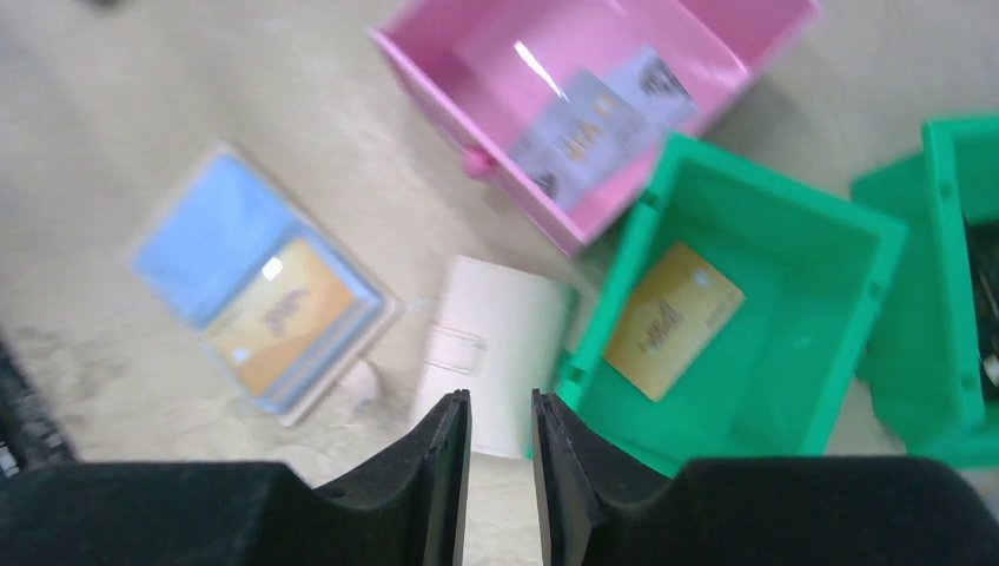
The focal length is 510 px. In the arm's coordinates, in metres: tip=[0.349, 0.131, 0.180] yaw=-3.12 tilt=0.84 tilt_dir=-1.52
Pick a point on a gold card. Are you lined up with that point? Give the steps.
Gold card: pixel (685, 301)
Spot straight below the gripper: (510, 379)
Offset right in the picture ≈ 0.106 m
Offset up in the picture ≈ 0.045 m
Picture right, in the arm's axes = (cos(yaw), sin(yaw)) = (cos(-3.12), sin(-3.12)) = (-1.000, -0.022)
Picture up, in the arm's axes = (-sin(yaw), cos(yaw)) = (0.022, -1.000)
Move = offset right * picture right + offset up * picture up = 0.106 * (-1.000, -0.022) + 0.045 * (0.022, -1.000) = (-0.105, -0.047) m
New position = tip + move = (0.349, 0.131) + (-0.105, -0.047) = (0.244, 0.084) m
Distance to move = sqrt((-0.105)^2 + (-0.047)^2) = 0.115 m
Lined up (within 0.02 m)? 0.115 >= 0.02, so no
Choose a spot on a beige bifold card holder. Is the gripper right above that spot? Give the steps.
Beige bifold card holder: pixel (251, 274)
Spot straight below the gripper: (510, 379)
Offset right in the picture ≈ -0.158 m
Offset up in the picture ≈ 0.062 m
Picture right, in the arm's axes = (cos(yaw), sin(yaw)) = (cos(-3.12), sin(-3.12)) = (-1.000, -0.022)
Picture up, in the arm's axes = (-sin(yaw), cos(yaw)) = (0.022, -1.000)
Move = offset right * picture right + offset up * picture up = -0.158 * (-1.000, -0.022) + 0.062 * (0.022, -1.000) = (0.159, -0.059) m
New position = tip + move = (0.349, 0.131) + (0.159, -0.059) = (0.508, 0.072) m
Distance to move = sqrt(0.159^2 + (-0.059)^2) = 0.170 m
Lined up (within 0.02 m)? 0.170 >= 0.02, so no
